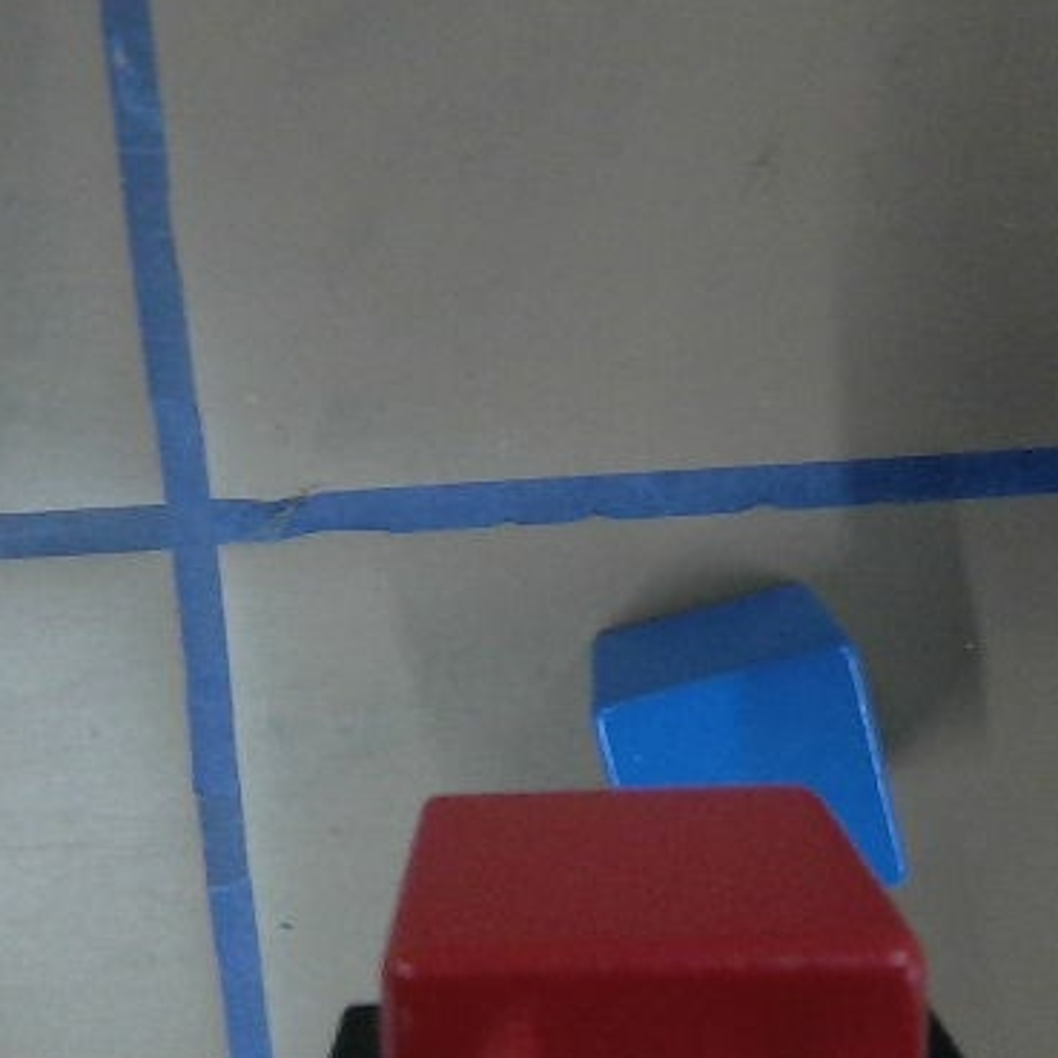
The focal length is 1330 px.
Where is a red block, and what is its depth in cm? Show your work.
Pixel: (658, 1019)
Endpoints: (382, 1033), (924, 1033)
Apparent size = 924 − 382 = 542 px
Physical size ≈ 4.9 cm
Depth = focal length × physical size / apparent size = 1330 × 4.9 / 542 = 12.0 cm
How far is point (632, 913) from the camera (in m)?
0.126
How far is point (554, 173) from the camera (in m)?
0.268
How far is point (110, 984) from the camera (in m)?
0.312
